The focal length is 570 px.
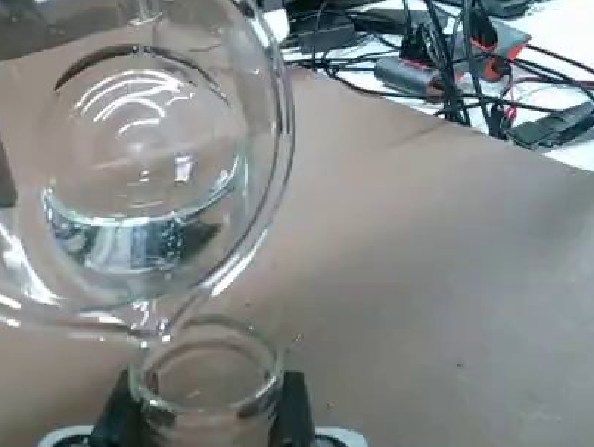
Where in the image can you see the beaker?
[81, 109]

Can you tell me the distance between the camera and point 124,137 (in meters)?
0.189

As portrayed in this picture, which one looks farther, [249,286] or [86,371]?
[249,286]

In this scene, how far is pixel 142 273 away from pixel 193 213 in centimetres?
2.6

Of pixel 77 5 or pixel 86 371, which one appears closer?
pixel 77 5

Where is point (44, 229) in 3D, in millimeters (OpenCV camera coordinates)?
(-83, 2, 182)

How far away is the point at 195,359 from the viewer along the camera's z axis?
0.153 m

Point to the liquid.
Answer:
(128, 232)

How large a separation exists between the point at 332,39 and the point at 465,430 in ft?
2.173

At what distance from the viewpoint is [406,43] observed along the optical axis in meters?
0.686

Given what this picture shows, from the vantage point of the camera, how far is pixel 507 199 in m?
0.463

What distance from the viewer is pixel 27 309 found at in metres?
0.176

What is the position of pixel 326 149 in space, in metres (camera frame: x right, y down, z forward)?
(0.029, -0.074, 0.577)

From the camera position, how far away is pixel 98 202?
0.186 meters

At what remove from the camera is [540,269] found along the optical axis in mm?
393

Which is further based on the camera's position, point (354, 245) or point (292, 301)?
point (354, 245)

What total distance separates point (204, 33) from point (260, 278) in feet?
0.842

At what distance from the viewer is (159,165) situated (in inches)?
7.46

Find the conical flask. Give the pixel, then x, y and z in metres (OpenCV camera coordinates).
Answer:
[207,379], at (-0.024, 0.041, 0.150)

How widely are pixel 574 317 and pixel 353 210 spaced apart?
18.4cm
